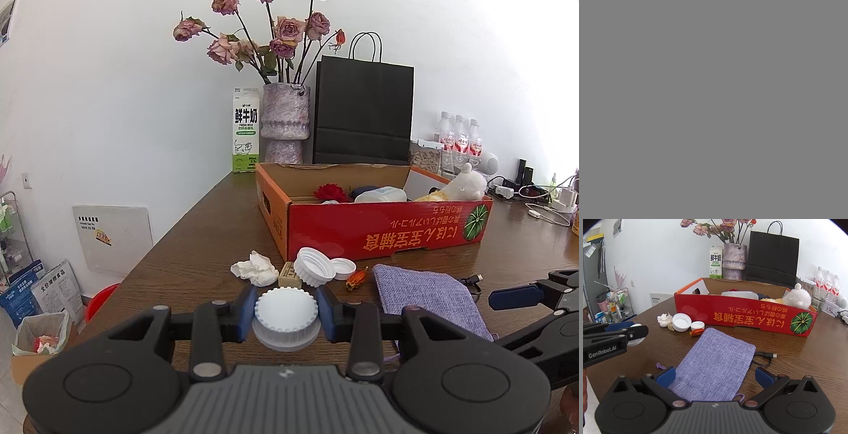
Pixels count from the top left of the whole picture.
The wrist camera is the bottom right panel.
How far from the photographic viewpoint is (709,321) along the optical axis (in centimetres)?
26.9

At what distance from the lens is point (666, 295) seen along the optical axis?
1035 millimetres

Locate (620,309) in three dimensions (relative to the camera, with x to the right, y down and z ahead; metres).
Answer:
(-1.296, -0.401, 1.264)

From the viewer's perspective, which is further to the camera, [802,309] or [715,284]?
[715,284]

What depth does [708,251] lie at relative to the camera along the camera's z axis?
665 millimetres

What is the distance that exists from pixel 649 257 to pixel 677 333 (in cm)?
113.8

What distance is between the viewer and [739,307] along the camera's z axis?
234 millimetres

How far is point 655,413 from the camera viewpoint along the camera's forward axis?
0.044m

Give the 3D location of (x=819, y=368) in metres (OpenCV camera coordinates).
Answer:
(0.197, 0.057, 0.167)

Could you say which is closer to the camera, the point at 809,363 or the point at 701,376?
the point at 701,376

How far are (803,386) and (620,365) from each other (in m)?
0.258

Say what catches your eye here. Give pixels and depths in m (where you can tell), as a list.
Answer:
- crumpled tissue (663, 320): 0.264 m
- black cable (765, 358)
- purple cloth pouch (715, 364): 0.171 m

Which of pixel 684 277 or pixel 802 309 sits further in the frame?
pixel 684 277

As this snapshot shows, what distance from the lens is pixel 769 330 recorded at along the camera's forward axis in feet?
0.840

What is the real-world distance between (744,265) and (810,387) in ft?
2.164

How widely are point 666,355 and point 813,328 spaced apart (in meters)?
0.396

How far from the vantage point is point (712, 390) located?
0.460ft

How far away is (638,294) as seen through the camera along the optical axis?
1.216m
